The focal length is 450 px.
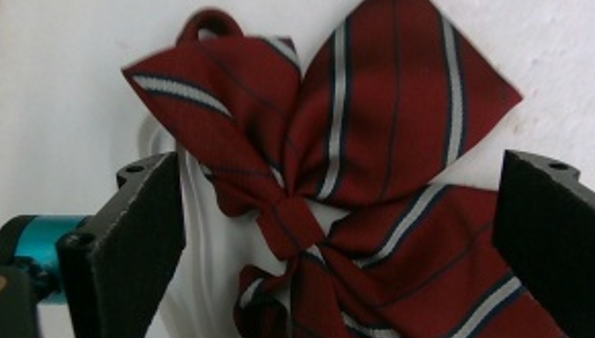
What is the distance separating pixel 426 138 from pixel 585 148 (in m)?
0.065

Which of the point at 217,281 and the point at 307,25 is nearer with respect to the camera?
the point at 217,281

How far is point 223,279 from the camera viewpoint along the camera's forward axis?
138 mm

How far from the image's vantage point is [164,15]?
16.0 cm

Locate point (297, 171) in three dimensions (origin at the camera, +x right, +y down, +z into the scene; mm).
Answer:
(0, 1, 139)

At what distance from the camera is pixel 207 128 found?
0.127m

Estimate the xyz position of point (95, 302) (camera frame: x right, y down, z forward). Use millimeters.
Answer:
(-30, 20, 65)

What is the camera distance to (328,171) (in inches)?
5.55

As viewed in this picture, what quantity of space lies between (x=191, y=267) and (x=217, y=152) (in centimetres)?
3.8

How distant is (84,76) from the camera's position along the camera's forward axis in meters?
0.152

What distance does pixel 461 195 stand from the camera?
0.476ft

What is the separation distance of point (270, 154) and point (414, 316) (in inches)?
2.50

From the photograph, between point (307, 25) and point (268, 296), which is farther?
point (307, 25)

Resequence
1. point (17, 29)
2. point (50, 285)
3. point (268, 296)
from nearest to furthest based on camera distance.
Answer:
point (50, 285)
point (268, 296)
point (17, 29)

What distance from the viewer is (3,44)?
0.501 ft

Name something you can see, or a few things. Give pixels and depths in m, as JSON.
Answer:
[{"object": "bow", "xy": [391, 121], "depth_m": 0.143}]

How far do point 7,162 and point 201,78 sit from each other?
0.238 ft

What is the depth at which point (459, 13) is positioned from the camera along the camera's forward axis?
0.169 meters
